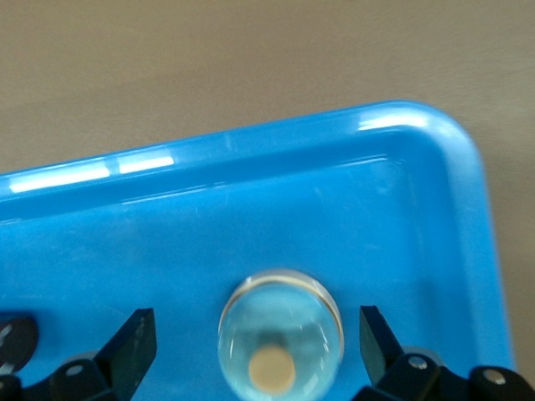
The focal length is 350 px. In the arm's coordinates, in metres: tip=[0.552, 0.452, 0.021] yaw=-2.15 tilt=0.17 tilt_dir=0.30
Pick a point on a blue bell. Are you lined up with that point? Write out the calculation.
Blue bell: at (280, 335)
Spot straight below the gripper: (257, 313)
Error right in the picture ≈ 0.012 m
Error up in the picture ≈ -0.005 m
Picture right, in the arm's axes = (cos(yaw), sin(yaw)) = (cos(-2.15), sin(-2.15)) = (-0.547, -0.837)
Picture up, in the arm's axes = (-sin(yaw), cos(yaw)) = (0.837, -0.547)
Move = error right × picture right + error up × picture up = 0.012 × (-0.547, -0.837) + (-0.005) × (0.837, -0.547) = (-0.011, -0.007) m
Goal = tip + move = (0.552, 0.452) + (-0.011, -0.007) = (0.541, 0.445) m
Length of the move = √((-0.011)² + (-0.007)²) = 0.013 m
Lined up (within 0.02 m)? 0.013 < 0.02, so yes
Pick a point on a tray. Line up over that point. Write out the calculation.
Tray: at (260, 150)
Spot straight below the gripper: (257, 313)
Error right in the picture ≈ 0.004 m
Error up in the picture ≈ 0.077 m
Picture right, in the arm's axes = (cos(yaw), sin(yaw)) = (cos(-2.15), sin(-2.15)) = (-0.547, -0.837)
Picture up, in the arm's axes = (-sin(yaw), cos(yaw)) = (0.837, -0.547)
Move = error right × picture right + error up × picture up = 0.004 × (-0.547, -0.837) + 0.077 × (0.837, -0.547) = (0.062, -0.045) m
Goal = tip + move = (0.552, 0.452) + (0.062, -0.045) = (0.614, 0.407) m
Length of the move = √(0.062² + (-0.045)²) = 0.077 m
Lined up already (within 0.02 m)? 0.077 ≥ 0.02, so no
